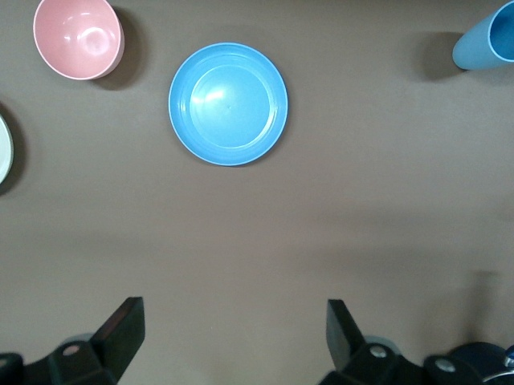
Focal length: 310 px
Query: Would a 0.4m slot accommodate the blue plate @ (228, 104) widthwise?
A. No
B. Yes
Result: B
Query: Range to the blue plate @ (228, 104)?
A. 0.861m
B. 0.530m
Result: B
